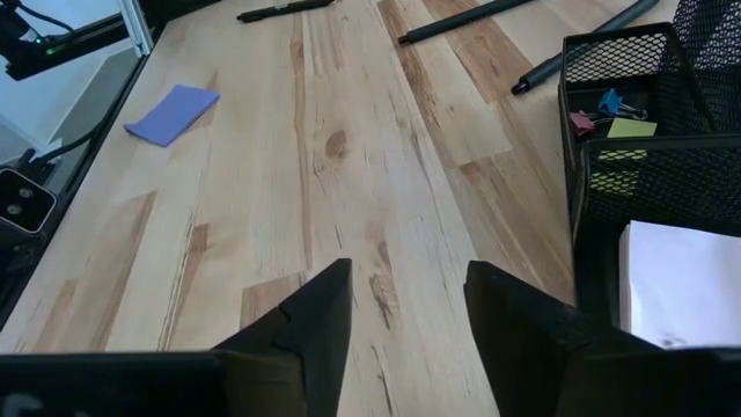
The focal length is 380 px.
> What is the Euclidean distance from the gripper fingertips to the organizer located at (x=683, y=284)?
The Euclidean distance from the gripper fingertips to the organizer located at (x=683, y=284) is 10.2 cm.
